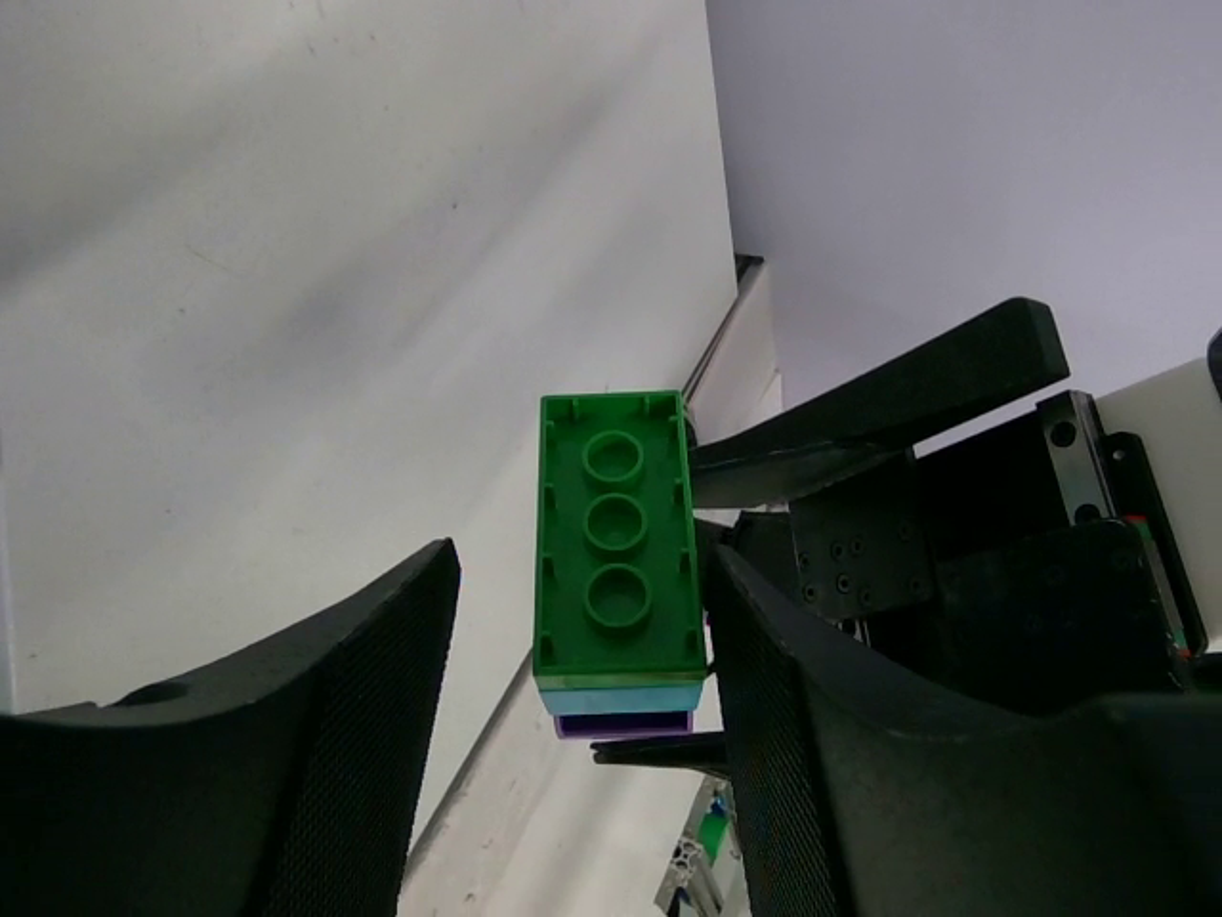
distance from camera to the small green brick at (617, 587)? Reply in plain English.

The camera is separated from the small green brick at (617, 587) by 14.4 centimeters.

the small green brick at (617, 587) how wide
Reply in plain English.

The small green brick at (617, 587) is roughly 3.1 centimeters across.

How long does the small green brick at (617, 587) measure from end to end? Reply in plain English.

Lengthwise, the small green brick at (617, 587) comes in at around 6.1 centimeters.

